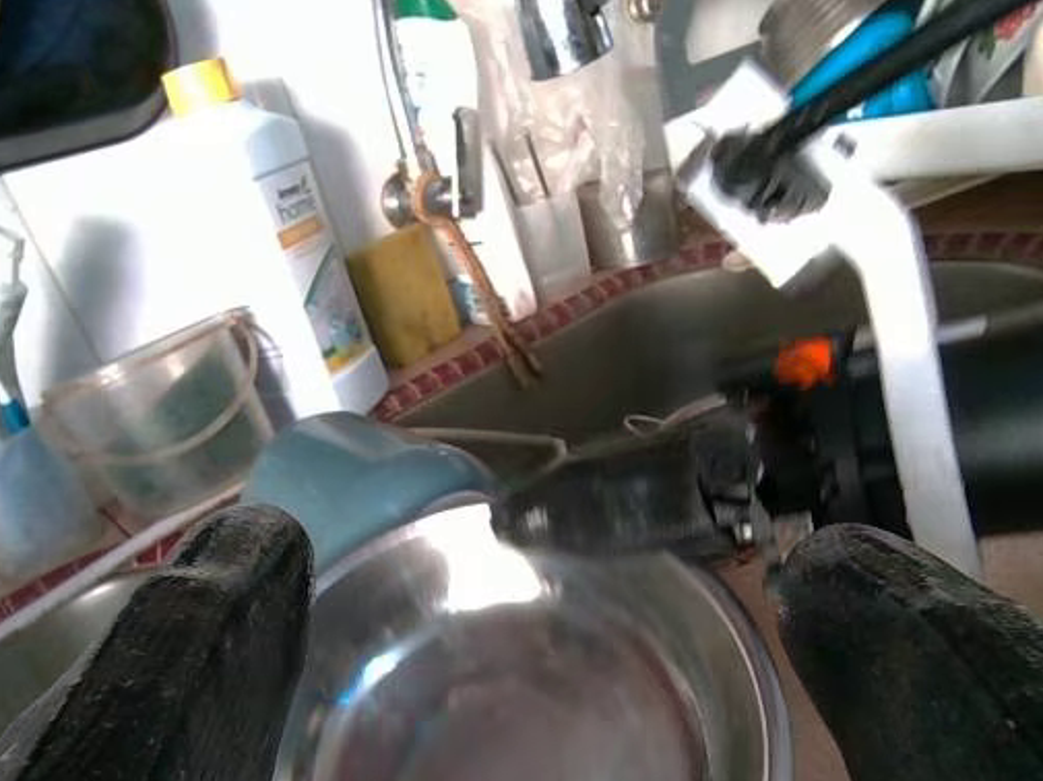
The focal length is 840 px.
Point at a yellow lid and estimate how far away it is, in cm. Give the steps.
Location: (199, 85)
Edge pixels: (168, 95), (229, 77)
Apparent size = √((229 - 168)² + (95 - 77)²) = 64 px
Physical size ≈ 3.7 cm
Depth = focal length × physical size / apparent size = 840 × 3.7 / 64 = 48.6 cm
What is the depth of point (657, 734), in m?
0.202
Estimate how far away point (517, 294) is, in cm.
64.4
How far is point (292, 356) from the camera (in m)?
0.517
